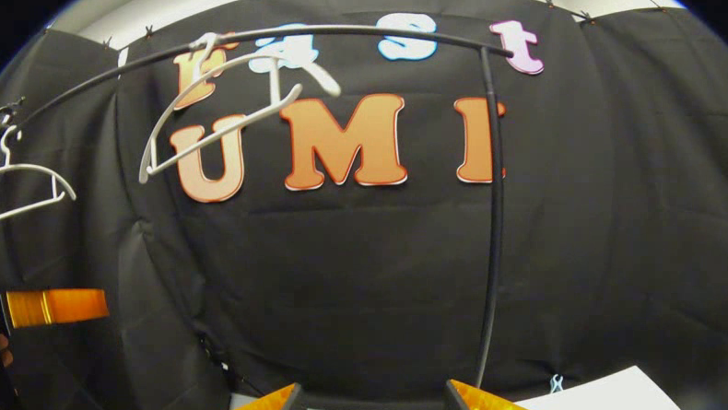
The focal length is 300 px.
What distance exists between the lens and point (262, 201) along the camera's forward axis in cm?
98.2

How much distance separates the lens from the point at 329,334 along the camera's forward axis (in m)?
1.055

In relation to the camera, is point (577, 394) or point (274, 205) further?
point (274, 205)

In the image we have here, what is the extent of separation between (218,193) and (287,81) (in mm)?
502

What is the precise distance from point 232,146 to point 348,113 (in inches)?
16.19

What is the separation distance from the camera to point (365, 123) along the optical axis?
0.908m

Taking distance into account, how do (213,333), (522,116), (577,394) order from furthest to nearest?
(213,333) → (522,116) → (577,394)

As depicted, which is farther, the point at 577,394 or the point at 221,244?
the point at 221,244

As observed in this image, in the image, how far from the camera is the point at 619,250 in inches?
32.81

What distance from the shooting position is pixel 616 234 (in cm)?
83.9

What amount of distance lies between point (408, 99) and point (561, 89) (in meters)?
0.589

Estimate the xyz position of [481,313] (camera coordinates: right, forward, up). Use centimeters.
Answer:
(44.6, 97.1, -44.8)

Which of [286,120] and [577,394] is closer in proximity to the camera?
[577,394]

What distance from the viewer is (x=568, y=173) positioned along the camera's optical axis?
0.866 m

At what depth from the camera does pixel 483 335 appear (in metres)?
0.448

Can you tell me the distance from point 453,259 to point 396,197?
1.002 ft

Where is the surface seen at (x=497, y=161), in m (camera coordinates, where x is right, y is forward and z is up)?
(0.201, 0.417, 0.082)

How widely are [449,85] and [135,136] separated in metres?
1.088

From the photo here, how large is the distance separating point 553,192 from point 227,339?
4.756 ft

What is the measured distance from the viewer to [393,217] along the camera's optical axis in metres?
0.948

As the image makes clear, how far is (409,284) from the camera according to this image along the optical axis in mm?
977

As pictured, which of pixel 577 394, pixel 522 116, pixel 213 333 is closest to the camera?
pixel 577 394

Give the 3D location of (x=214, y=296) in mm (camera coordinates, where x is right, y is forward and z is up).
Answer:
(-602, 1010, -386)
